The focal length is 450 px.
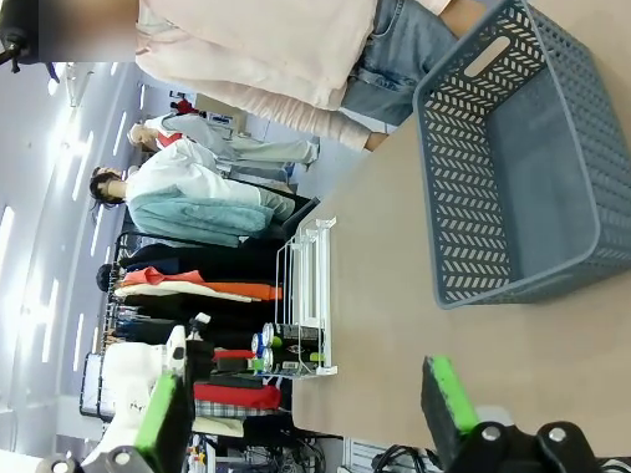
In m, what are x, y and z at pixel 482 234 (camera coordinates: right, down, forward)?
(0.202, -0.001, 0.522)

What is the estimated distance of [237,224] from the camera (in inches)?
76.57

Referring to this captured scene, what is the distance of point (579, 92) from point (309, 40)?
0.53 metres

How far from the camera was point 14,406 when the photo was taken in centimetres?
284.6

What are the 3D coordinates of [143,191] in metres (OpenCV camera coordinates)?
(-0.730, -0.190, 1.815)

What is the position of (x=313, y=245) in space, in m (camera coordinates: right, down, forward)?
(-0.007, 0.025, 1.213)

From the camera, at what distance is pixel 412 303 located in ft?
2.47

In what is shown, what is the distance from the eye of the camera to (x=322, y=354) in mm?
1047

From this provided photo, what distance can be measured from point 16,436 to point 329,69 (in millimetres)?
3716

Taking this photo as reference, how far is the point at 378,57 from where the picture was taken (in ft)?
2.63

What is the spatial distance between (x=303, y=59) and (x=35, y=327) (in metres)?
3.54

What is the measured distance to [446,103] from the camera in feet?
1.89

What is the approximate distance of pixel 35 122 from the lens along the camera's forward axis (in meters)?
2.97

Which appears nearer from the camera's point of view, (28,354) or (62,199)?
(28,354)

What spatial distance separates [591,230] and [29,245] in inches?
146.74

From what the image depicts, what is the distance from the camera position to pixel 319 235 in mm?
1180

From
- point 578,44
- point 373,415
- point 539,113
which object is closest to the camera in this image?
point 578,44

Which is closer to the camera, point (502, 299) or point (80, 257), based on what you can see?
point (502, 299)

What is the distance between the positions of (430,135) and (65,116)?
151.84 inches

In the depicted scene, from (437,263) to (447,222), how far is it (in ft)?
0.18

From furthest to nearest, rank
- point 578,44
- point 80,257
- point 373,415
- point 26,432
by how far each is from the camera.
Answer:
1. point 80,257
2. point 26,432
3. point 373,415
4. point 578,44

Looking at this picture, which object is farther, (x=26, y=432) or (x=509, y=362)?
(x=26, y=432)

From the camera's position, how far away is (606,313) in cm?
39.6
